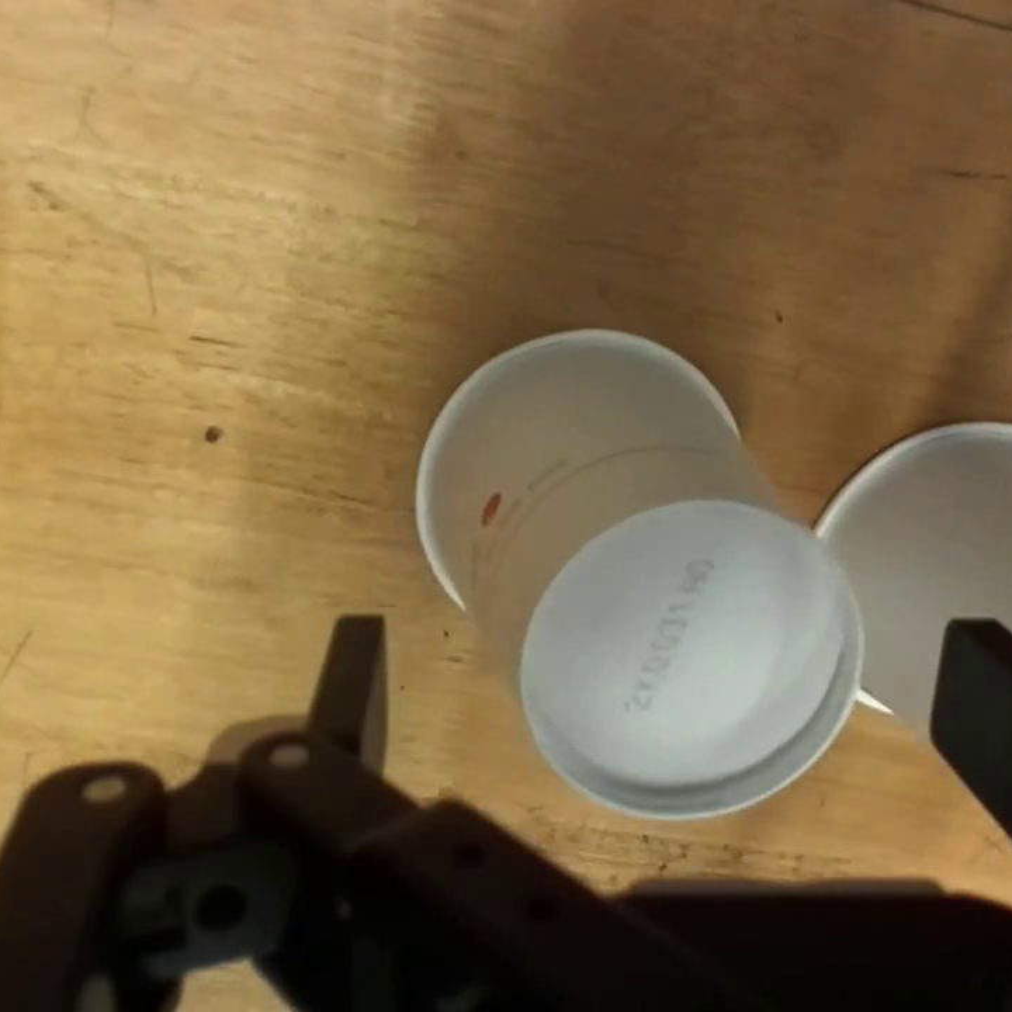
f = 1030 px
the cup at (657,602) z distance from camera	17.9 cm
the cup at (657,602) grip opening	5.8 cm
